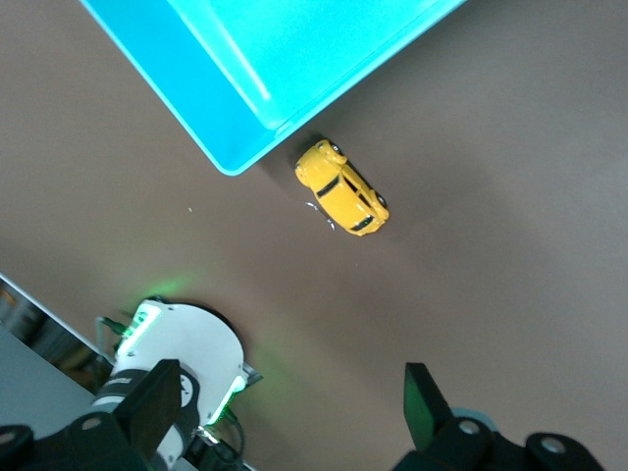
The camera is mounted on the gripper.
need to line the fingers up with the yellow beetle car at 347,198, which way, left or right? Right.
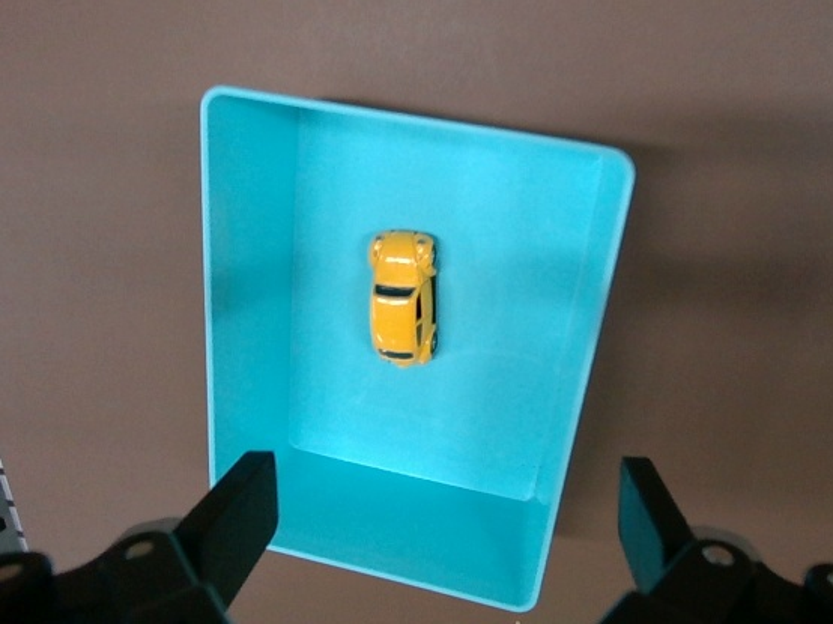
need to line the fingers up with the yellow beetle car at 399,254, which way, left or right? Left.
